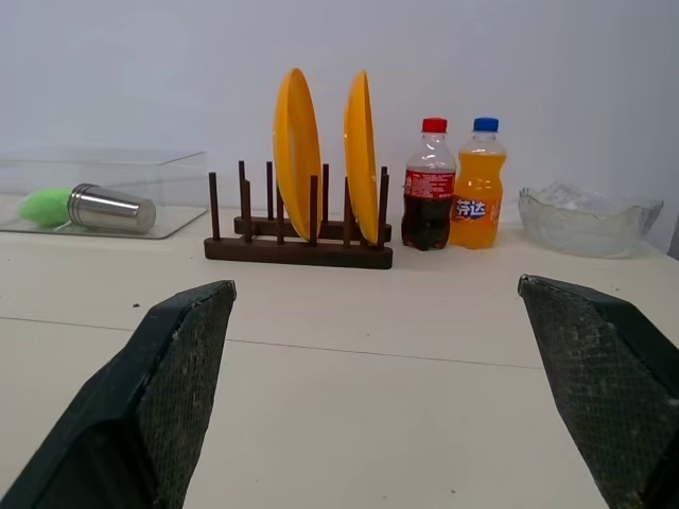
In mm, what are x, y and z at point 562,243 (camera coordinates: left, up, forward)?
(-282, 15, 512)

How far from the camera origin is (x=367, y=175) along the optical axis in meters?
0.379

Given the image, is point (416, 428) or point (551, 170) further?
point (551, 170)

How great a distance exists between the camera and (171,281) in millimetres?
402

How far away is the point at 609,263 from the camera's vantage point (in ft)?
1.600

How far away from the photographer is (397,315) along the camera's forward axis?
350mm

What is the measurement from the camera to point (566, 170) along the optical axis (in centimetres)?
61.0

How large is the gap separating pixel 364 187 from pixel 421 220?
0.130 metres

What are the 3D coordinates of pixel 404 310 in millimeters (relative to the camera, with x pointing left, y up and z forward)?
(-60, -47, 359)

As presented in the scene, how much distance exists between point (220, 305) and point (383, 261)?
0.358m

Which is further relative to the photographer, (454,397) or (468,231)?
(468,231)

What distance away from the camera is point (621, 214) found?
18.89 inches

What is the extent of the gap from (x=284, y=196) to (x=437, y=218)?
0.618 ft

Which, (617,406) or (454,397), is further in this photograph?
(454,397)

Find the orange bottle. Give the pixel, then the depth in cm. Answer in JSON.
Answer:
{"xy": [475, 182], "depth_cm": 48.9}

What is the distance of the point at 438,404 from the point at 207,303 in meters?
0.197

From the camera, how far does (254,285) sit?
400 millimetres

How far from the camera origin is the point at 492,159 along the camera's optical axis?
48.3cm

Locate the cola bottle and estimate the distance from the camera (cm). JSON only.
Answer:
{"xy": [425, 185], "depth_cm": 47.7}
